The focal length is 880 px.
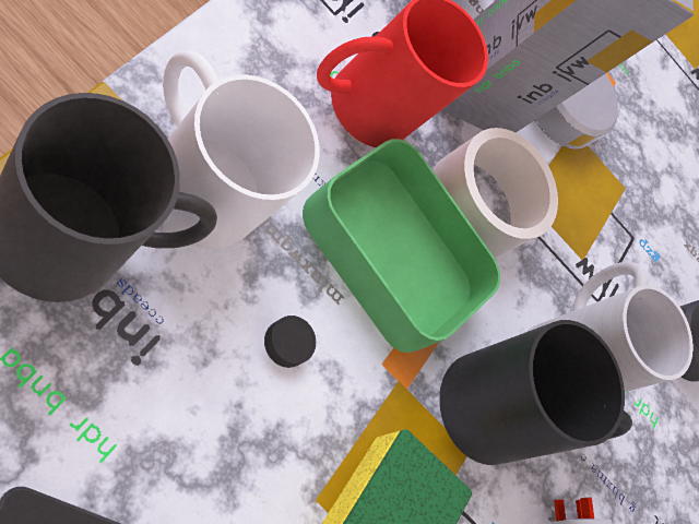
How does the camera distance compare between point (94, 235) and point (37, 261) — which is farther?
point (94, 235)

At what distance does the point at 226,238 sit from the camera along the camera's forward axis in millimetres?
565

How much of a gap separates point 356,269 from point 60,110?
0.233m

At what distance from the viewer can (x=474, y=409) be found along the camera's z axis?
0.601m

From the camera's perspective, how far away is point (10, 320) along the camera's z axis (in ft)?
1.642

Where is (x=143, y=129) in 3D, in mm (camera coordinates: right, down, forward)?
(-111, -72, 474)

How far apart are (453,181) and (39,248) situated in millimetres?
326

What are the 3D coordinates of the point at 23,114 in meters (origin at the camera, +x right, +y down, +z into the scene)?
(-0.539, -0.244, 1.446)

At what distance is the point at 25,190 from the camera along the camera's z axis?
421 mm

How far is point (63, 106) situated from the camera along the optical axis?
45.3 centimetres

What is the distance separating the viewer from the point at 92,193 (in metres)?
0.546

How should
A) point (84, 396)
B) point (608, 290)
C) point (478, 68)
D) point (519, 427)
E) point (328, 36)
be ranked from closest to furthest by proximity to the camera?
point (84, 396) → point (519, 427) → point (478, 68) → point (328, 36) → point (608, 290)

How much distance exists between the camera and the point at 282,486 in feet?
1.814

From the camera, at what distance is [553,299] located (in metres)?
0.728

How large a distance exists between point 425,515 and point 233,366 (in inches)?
6.11

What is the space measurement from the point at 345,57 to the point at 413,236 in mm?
148

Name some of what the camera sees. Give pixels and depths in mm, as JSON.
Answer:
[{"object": "tray", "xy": [402, 246], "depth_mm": 660}, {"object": "mug", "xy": [240, 146], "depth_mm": 600}]
